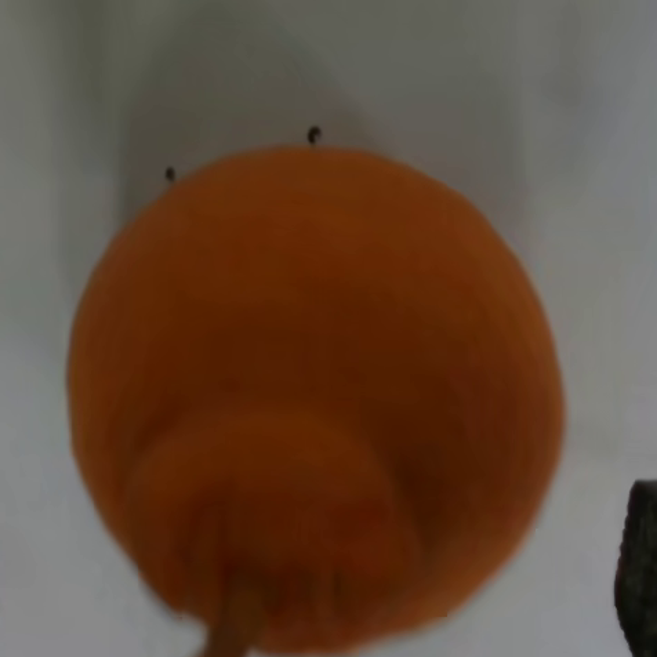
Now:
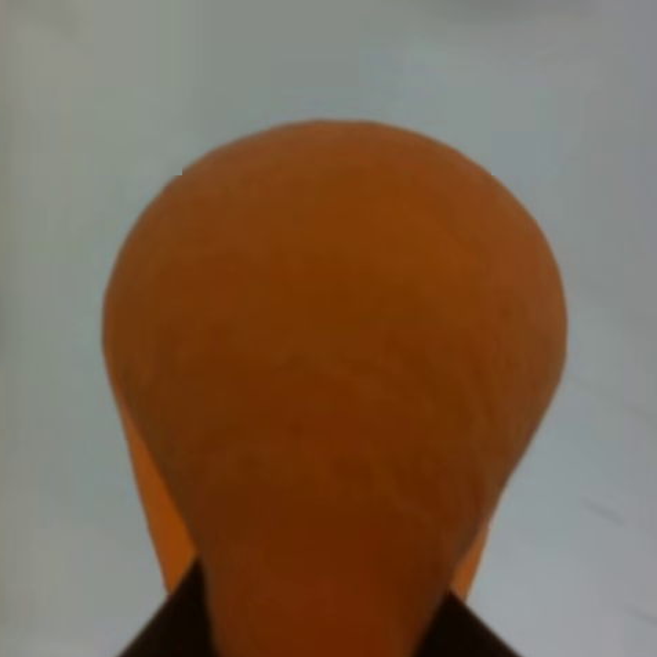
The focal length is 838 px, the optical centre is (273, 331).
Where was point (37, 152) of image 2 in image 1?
out of view
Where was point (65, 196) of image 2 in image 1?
out of view
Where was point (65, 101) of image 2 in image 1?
out of view
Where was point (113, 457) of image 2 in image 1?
out of view
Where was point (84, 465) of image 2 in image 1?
out of view
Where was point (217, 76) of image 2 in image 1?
out of view
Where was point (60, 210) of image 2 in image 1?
out of view
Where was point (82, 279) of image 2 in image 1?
out of view
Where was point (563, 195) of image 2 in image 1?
out of view
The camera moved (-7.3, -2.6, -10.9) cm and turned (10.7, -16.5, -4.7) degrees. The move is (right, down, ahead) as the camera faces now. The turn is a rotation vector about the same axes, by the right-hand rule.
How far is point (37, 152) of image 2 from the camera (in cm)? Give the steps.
Match in image 1: out of view, so can't triangulate
Depth by eye: about 29.9 cm
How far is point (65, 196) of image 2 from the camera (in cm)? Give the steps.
Match in image 1: out of view, so can't triangulate
Depth by eye: about 29.7 cm
